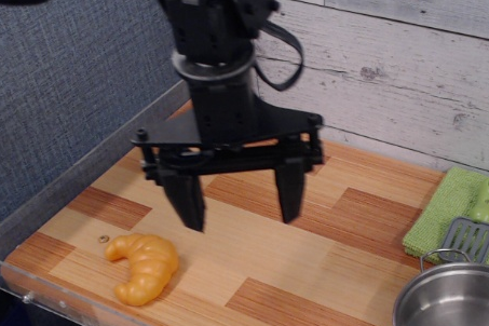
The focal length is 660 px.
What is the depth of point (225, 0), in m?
0.291
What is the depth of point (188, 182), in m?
0.365
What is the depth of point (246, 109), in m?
0.335
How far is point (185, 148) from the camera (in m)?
0.372
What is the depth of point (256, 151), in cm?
36.8
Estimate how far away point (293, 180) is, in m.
0.369
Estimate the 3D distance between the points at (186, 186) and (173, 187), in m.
0.007
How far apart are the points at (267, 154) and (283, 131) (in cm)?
2.1
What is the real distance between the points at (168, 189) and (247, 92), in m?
0.073
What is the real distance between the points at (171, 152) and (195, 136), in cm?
1.9
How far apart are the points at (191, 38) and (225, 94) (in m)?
0.032
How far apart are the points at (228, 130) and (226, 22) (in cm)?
6.1
